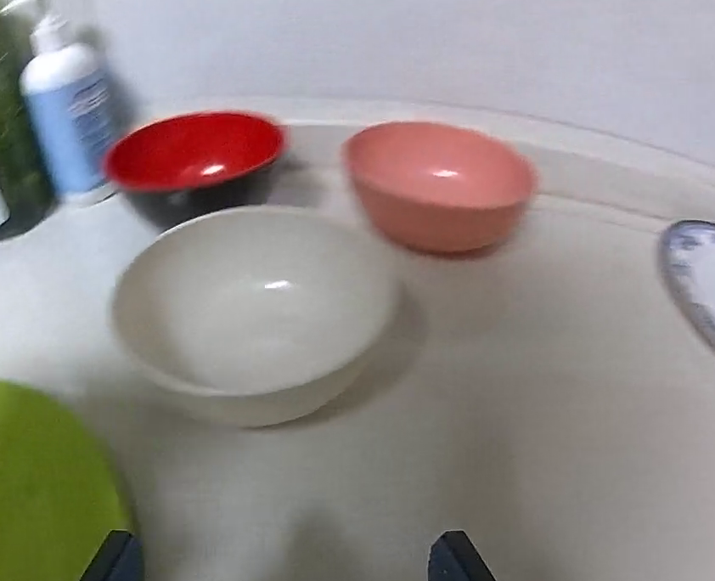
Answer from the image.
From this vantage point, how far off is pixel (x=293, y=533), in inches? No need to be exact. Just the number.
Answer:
8
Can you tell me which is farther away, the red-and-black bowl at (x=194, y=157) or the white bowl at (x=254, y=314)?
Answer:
red-and-black bowl
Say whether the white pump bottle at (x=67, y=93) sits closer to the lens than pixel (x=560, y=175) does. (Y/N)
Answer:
Y
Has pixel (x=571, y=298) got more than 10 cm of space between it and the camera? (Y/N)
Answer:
Y
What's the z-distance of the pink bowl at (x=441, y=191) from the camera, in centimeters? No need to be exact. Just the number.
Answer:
38
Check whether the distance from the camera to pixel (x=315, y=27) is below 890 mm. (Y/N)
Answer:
Y
